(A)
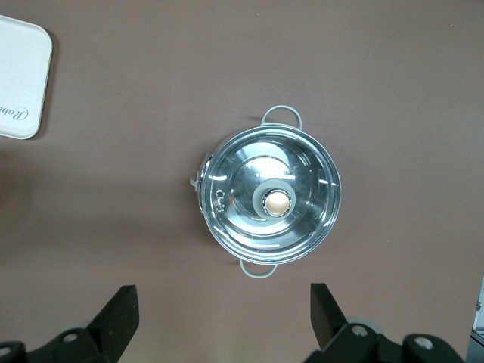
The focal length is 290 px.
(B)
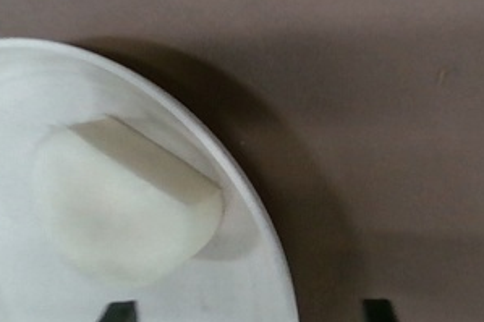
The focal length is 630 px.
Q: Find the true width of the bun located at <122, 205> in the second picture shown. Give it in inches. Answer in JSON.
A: {"estimate_in": 2.5}
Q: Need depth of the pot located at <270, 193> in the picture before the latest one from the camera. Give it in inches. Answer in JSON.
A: {"estimate_in": 17.8}
